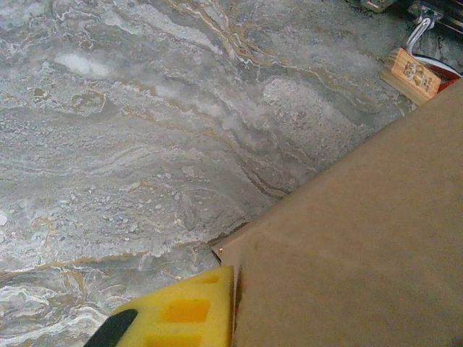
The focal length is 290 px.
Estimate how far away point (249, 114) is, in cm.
23.4
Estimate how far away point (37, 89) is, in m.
0.187
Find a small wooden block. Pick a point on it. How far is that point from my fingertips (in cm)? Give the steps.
Where the fingertips would meet: pixel (239, 280), depth ~ 9.3 cm
Small wooden block: pixel (404, 72), depth ~ 26.7 cm
Ahead = object depth - fingertip depth = 26.7 - 9.3 = 17.4 cm
Right of the fingertips ~ 15.9 cm
Down from the fingertips ~ -13.1 cm
Distance = sqrt(ahead**2 + right**2 + down**2) = sqrt(17.4**2 + 15.9**2 + (-13.1)**2) = 27.0 cm
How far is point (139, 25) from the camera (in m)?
0.207
